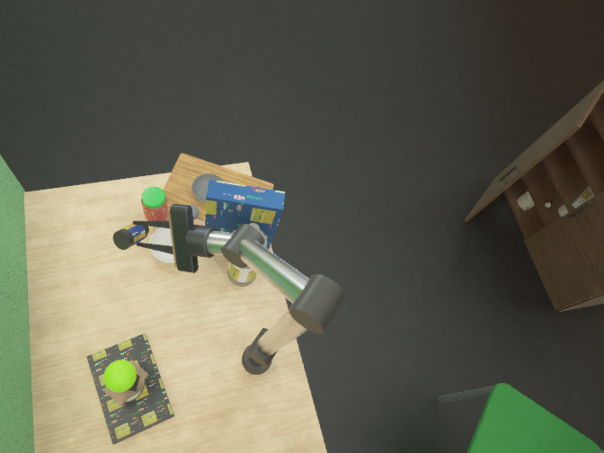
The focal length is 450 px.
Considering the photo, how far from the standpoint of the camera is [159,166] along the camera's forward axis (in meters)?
2.30

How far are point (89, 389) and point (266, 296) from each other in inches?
20.87

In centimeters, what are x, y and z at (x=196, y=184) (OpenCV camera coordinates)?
(-33.9, -13.4, 143.3)

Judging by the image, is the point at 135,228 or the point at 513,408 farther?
the point at 513,408

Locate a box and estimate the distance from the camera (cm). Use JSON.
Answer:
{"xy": [243, 208], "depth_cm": 112.7}

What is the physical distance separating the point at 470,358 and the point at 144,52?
2.41 meters

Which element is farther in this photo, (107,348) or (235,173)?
(235,173)

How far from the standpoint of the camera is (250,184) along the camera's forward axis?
4.877 ft

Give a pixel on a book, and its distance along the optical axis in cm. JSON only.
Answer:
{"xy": [145, 404], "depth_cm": 112.8}

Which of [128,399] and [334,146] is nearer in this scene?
[128,399]

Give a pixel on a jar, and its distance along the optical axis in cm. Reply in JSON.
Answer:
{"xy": [155, 204], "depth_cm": 126.1}

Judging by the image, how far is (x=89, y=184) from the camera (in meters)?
1.37

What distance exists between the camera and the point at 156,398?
1.14 m

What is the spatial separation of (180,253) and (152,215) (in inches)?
15.70

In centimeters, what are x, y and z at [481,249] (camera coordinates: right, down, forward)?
(94.5, 12.1, 248.2)

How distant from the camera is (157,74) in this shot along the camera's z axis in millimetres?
2555

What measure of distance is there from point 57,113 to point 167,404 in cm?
183.6

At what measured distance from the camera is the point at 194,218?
136.6 cm

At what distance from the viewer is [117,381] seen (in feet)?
3.26

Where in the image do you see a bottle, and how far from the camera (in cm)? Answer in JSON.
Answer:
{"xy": [130, 235], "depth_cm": 95.0}

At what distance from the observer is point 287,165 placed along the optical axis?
246.3 centimetres
